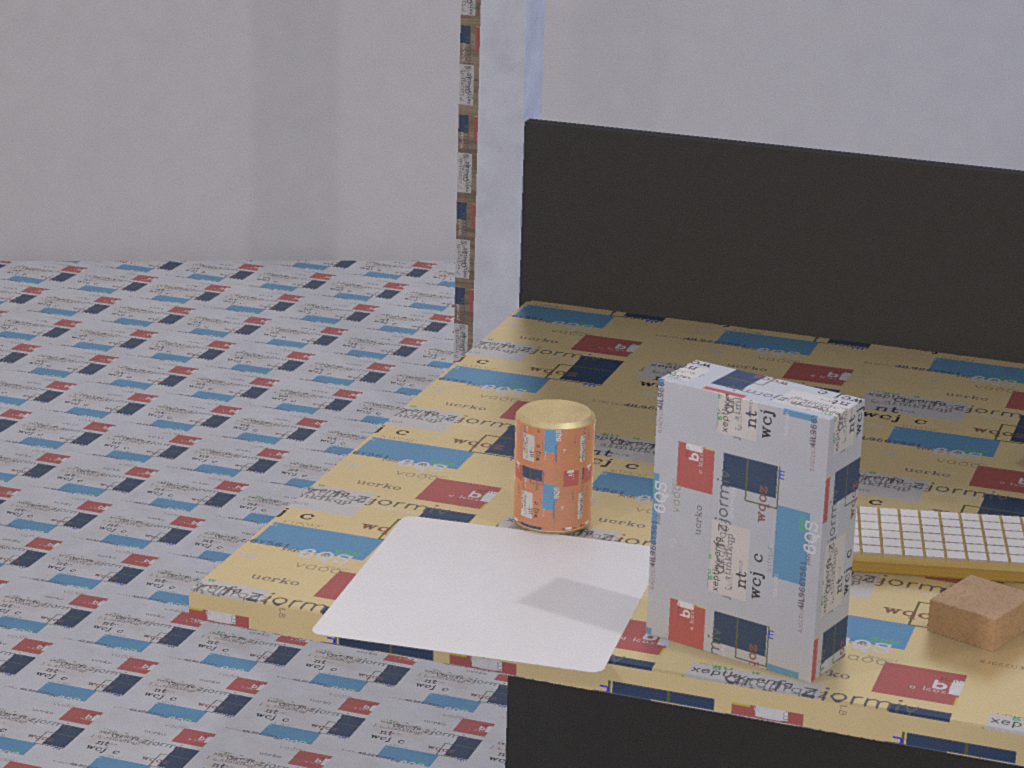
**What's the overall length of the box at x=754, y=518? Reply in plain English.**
Around 0.24 m long.

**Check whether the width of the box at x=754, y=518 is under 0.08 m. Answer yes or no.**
No.

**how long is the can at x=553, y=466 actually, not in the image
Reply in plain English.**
Approximately 0.13 m.

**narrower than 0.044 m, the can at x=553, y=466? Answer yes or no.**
No.

